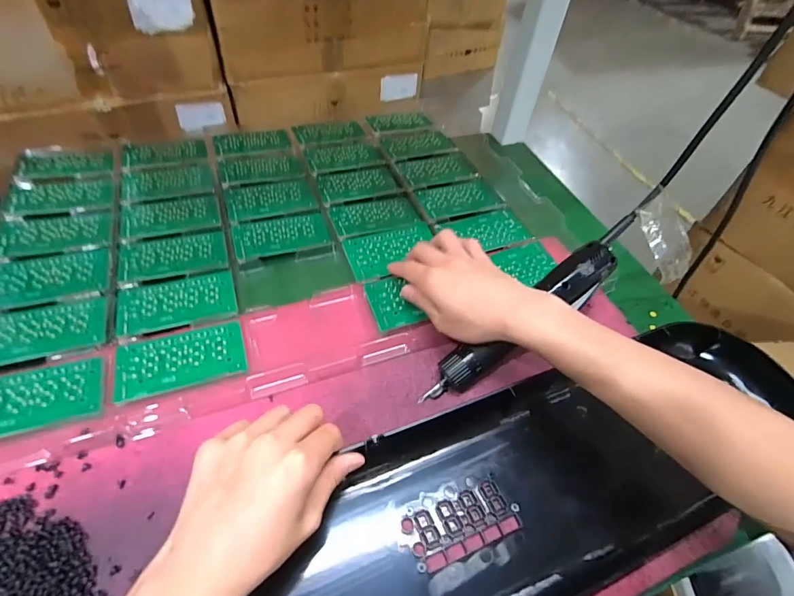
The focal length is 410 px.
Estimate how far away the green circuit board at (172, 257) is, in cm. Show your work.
Endpoints: (118, 265), (226, 248)
Physical size ≈ 12.0 cm
Apparent size = √((226 − 118)² + (265 − 248)²) = 109 px
Depth = focal length × physical size / apparent size = 410 × 12.0 / 109 = 45.1 cm
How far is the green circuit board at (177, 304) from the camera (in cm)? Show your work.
Endpoints: (116, 316), (236, 293)
Physical size ≈ 12.2 cm
Apparent size = √((236 − 116)² + (316 − 293)²) = 122 px
Depth = focal length × physical size / apparent size = 410 × 12.2 / 122 = 41.0 cm
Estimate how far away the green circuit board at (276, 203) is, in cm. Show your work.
Endpoints: (226, 208), (313, 194)
Physical size ≈ 11.2 cm
Apparent size = √((313 − 226)² + (208 − 194)²) = 88 px
Depth = focal length × physical size / apparent size = 410 × 11.2 / 88 = 52.2 cm
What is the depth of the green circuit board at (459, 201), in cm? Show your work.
Endpoints: (421, 207), (495, 191)
Physical size ≈ 10.1 cm
Apparent size = √((495 − 421)² + (207 − 191)²) = 76 px
Depth = focal length × physical size / apparent size = 410 × 10.1 / 76 = 54.5 cm
